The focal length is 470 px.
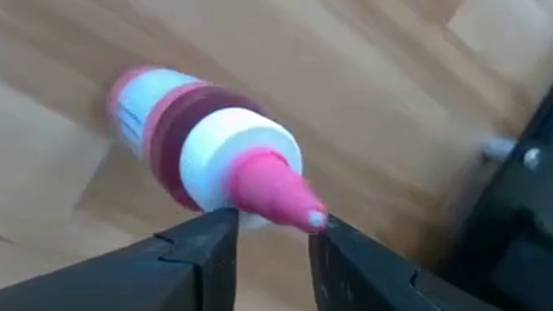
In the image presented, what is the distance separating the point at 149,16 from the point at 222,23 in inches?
1.22

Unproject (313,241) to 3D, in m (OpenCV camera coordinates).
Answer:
(0.008, 0.018, 0.102)

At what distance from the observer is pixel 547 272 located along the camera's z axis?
23.8 centimetres

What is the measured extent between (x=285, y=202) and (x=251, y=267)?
0.474ft

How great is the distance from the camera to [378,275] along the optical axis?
0.246ft

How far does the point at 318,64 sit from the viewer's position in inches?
8.66

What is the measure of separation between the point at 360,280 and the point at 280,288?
0.18 m

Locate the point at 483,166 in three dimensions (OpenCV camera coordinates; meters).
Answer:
(0.118, 0.006, 0.281)

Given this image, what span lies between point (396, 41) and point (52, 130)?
0.16m

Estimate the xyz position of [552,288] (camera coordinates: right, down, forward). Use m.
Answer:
(0.129, 0.063, 0.233)

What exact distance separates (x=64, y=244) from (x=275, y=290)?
0.11 meters

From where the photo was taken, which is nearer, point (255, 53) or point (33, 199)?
point (33, 199)

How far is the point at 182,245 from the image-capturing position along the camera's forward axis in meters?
0.08

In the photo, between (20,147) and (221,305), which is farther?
(20,147)

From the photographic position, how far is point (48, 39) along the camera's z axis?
171 mm

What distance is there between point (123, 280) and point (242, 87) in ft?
0.51

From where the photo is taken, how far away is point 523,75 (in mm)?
274

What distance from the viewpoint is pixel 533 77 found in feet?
0.91

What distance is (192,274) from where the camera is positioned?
67mm

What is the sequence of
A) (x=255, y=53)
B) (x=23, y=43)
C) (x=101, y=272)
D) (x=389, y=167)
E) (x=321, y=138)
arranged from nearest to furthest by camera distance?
(x=101, y=272) < (x=23, y=43) < (x=255, y=53) < (x=321, y=138) < (x=389, y=167)

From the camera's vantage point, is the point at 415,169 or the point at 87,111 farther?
the point at 415,169

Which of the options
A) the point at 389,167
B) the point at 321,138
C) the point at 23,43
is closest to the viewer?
the point at 23,43

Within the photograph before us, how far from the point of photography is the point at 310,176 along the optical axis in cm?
23.5
